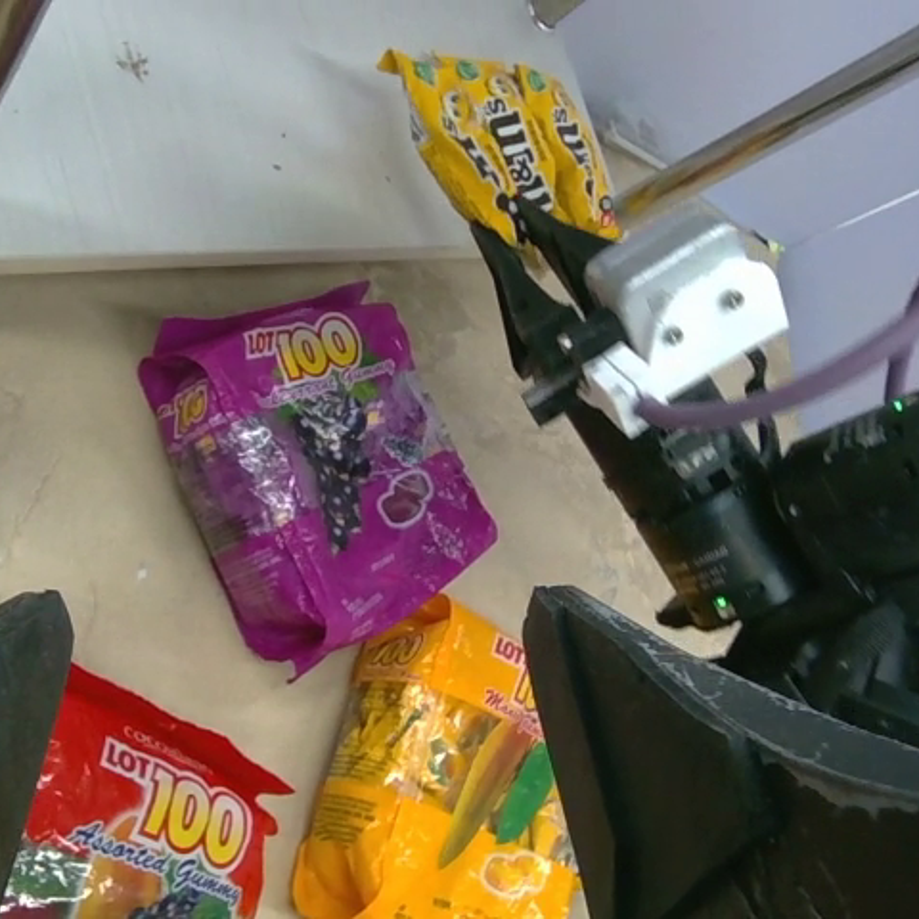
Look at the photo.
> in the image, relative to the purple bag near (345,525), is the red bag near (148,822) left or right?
left
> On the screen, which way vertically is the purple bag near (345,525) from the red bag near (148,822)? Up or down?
up
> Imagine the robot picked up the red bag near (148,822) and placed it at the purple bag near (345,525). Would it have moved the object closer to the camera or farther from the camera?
farther
